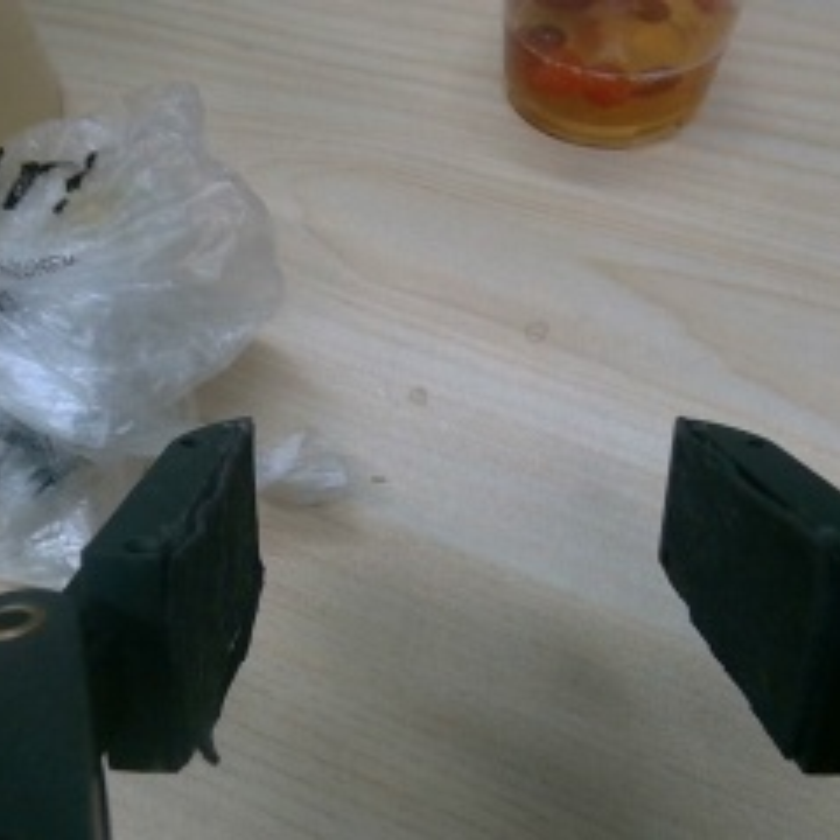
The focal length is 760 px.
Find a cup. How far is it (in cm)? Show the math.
Pixel: (610, 61)
Opposite edges: (505, 73), (715, 73)
Apparent span = 715 − 505 = 210 px
Actual span ≈ 4.6 cm
Depth = focal length × actual span / apparent span = 760 × 4.6 / 210 = 16.6 cm
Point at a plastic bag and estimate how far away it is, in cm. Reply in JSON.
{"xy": [15, 379], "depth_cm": 11.4}
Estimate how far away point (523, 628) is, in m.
0.126
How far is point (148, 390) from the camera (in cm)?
11.7
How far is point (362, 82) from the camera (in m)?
0.194
